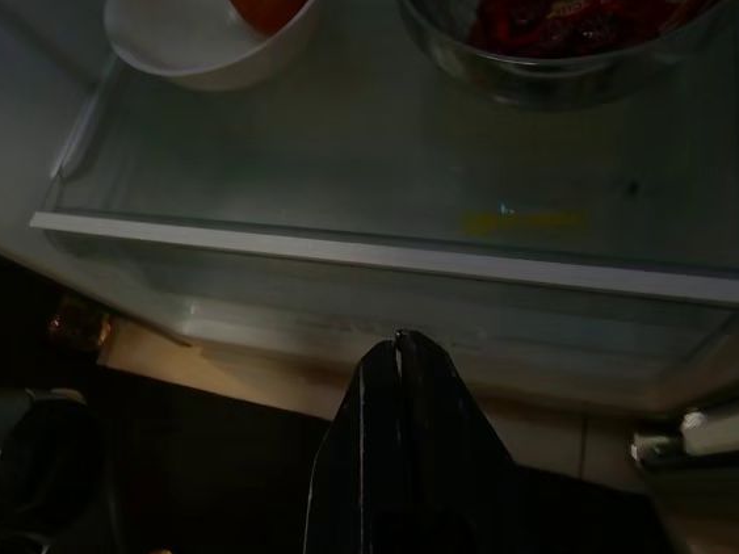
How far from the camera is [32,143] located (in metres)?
0.406

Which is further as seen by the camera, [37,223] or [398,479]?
[37,223]

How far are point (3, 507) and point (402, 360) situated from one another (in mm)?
411

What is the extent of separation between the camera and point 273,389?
0.704m

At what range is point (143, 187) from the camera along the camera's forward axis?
0.493 meters

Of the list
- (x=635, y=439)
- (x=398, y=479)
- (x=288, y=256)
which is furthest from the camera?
(x=635, y=439)

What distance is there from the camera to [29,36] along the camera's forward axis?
0.385 meters

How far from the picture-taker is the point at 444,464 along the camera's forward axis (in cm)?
7.0

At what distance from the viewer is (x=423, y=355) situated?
3.58 inches

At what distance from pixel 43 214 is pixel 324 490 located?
439 millimetres

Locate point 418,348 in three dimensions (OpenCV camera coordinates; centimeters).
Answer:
(0.8, 1.2, 9.3)

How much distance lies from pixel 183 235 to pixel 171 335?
379 mm

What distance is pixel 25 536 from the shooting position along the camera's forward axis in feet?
1.241

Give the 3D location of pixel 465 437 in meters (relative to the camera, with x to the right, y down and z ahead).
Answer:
(0.013, 0.022, 0.075)

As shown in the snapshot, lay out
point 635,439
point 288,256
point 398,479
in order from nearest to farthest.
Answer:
1. point 398,479
2. point 288,256
3. point 635,439

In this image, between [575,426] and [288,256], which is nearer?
[288,256]

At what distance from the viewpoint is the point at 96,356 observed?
2.459ft

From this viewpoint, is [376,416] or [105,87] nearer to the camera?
[376,416]

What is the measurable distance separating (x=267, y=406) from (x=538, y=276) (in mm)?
495

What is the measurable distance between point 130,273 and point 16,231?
11.9 centimetres

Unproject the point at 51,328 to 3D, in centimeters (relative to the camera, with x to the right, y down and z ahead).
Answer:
(-45.7, 7.5, 74.8)

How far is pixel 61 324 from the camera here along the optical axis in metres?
0.739

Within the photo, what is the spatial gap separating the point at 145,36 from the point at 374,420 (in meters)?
0.426
